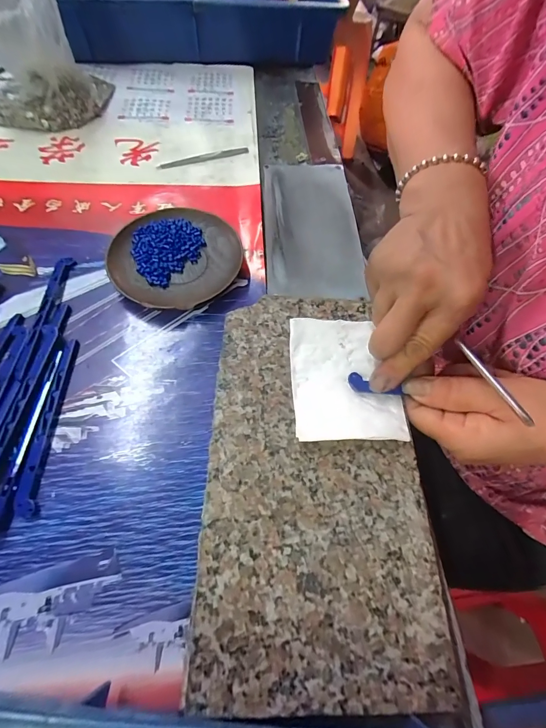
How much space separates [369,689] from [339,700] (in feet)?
0.050

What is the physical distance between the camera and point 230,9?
0.426 m

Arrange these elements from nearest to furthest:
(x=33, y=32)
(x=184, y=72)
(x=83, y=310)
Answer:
1. (x=83, y=310)
2. (x=33, y=32)
3. (x=184, y=72)

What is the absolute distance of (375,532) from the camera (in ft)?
0.686

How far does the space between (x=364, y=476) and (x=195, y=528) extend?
4.34 inches

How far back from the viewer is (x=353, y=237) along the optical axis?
13.50 inches

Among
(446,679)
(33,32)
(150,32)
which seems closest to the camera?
(446,679)

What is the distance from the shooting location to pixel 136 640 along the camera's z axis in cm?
20.2

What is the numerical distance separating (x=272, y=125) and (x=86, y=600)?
0.508 metres

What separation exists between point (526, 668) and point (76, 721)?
18.33 inches

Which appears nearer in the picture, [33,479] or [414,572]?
[414,572]

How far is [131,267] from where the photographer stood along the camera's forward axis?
306mm

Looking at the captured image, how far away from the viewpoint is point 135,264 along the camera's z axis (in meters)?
0.308

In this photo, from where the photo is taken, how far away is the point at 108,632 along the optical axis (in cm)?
20.3

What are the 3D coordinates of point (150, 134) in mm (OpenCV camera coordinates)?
(-150, -283, 409)

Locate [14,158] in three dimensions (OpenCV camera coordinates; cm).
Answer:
(-28.6, -22.9, 37.7)

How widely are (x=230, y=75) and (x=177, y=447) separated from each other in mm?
549

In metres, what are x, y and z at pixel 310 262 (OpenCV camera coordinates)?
(0.036, -0.099, 0.326)

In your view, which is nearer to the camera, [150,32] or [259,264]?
[259,264]

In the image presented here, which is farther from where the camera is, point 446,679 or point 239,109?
point 239,109

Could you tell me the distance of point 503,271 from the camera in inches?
9.26

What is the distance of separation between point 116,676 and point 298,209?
37.9cm

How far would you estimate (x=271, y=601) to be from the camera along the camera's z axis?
192 mm
